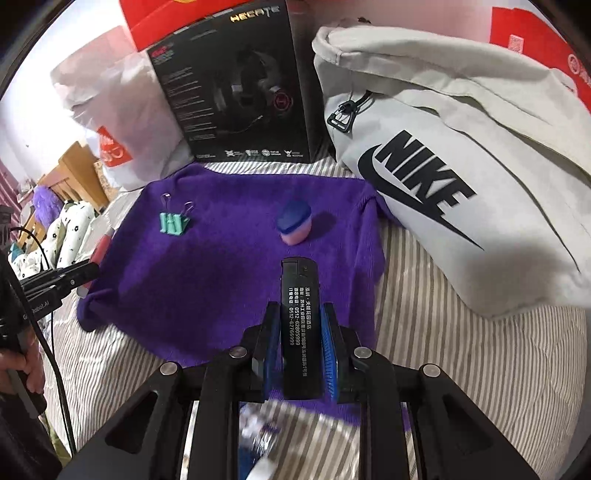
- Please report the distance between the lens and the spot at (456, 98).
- Close to 12.0 centimeters.
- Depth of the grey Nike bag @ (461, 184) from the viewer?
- About 12.6 centimeters from the camera.
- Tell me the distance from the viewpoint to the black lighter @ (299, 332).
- Depth: 11.2 centimeters.
